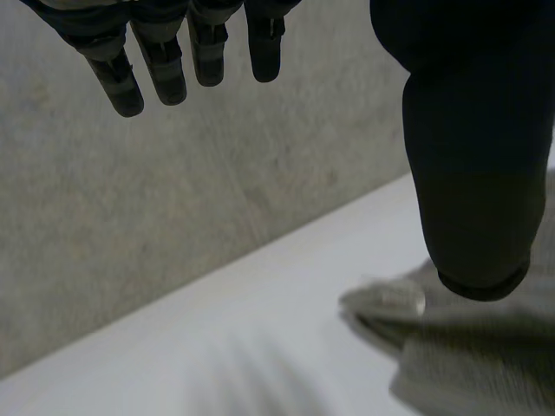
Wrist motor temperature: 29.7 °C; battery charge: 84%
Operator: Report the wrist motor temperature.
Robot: 29.7 °C
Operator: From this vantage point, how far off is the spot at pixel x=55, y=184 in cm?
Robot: 57.9
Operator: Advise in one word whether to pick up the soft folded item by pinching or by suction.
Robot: Pinching
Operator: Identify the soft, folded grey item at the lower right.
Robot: a grey cloth
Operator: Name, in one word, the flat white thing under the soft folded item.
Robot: Table
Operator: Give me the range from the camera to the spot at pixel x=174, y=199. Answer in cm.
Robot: 65.1
